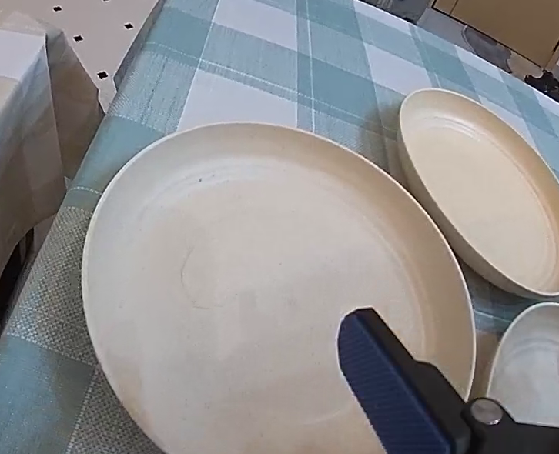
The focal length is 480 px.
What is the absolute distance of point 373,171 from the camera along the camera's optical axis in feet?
1.144

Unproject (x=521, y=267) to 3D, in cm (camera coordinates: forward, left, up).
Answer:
(40.2, -23.2, -4.3)

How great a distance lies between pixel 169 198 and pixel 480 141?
369mm

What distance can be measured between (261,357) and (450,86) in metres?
0.493

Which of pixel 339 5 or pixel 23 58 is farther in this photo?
pixel 339 5

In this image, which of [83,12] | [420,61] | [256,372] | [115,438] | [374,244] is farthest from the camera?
[83,12]

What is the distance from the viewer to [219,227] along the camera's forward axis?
0.992ft

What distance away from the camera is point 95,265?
22.4 centimetres

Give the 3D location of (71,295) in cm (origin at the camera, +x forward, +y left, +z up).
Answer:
(23.7, 11.1, -4.0)

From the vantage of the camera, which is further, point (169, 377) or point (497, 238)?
point (497, 238)

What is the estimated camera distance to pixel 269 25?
19.80 inches

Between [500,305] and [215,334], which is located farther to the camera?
[500,305]

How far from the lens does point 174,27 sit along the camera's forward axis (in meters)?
0.433

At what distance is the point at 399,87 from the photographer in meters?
0.533

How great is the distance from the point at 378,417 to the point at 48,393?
0.172 metres

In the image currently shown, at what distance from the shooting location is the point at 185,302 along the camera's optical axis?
263 mm

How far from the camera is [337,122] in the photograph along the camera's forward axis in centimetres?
43.3

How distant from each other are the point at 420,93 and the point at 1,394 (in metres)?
0.444

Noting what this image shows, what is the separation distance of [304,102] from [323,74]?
0.226 feet

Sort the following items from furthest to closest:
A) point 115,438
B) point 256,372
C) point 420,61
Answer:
1. point 420,61
2. point 256,372
3. point 115,438

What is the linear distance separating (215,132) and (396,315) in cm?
17.7

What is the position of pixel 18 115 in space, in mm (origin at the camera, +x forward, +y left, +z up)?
(473, 299, 127)

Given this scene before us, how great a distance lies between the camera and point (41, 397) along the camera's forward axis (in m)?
0.199
